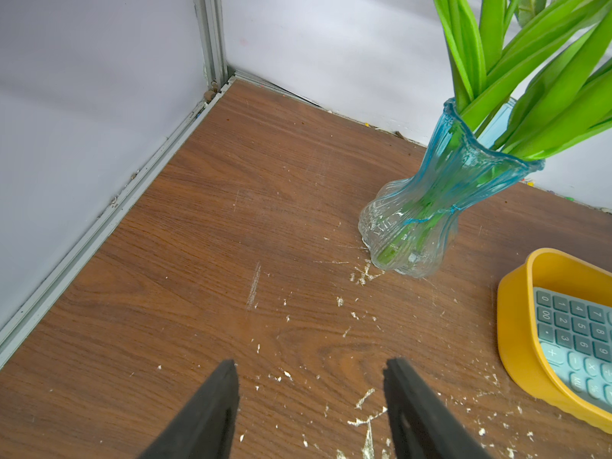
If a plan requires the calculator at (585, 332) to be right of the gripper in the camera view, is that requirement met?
yes
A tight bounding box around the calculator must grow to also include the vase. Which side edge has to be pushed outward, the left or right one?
left
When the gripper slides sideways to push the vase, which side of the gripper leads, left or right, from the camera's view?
right
